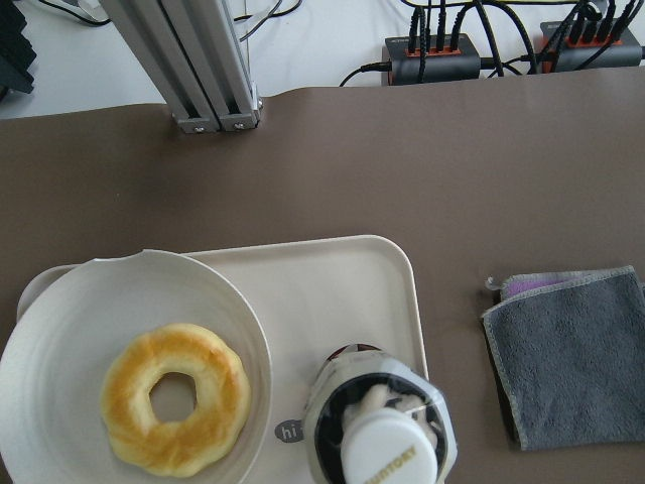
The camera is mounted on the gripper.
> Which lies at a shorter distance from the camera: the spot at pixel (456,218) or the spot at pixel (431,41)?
spot at pixel (456,218)
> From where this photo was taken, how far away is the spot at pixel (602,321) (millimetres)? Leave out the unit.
355
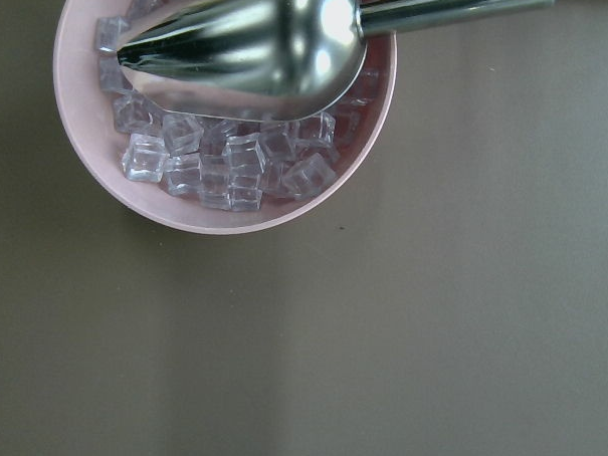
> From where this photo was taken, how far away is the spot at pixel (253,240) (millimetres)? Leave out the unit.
360
